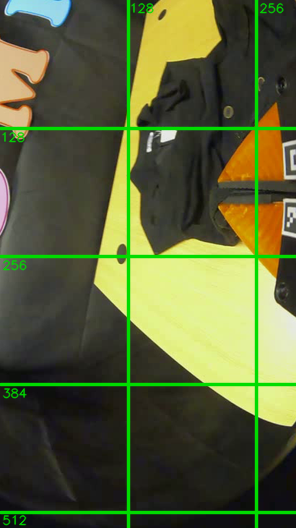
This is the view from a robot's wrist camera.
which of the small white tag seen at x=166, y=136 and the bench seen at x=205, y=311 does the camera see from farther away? The small white tag.
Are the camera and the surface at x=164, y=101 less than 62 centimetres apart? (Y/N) Y.
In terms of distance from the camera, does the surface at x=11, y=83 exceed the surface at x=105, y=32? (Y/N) N.
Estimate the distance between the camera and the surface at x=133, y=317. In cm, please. 53.7 centimetres.
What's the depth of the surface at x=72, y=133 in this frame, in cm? 59.0 centimetres.
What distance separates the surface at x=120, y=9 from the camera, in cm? 44.1 centimetres.
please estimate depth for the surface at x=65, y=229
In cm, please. 66.6 centimetres.
